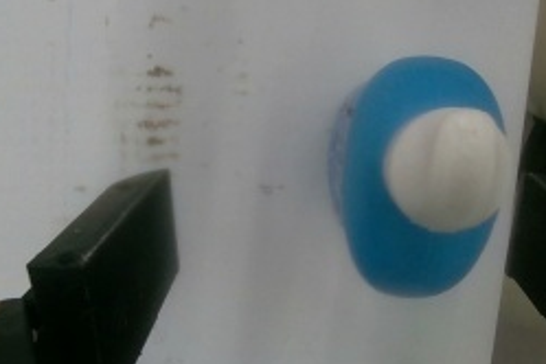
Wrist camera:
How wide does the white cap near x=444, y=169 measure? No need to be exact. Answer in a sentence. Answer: In reality, the white cap near x=444, y=169 is 3 cm wide.
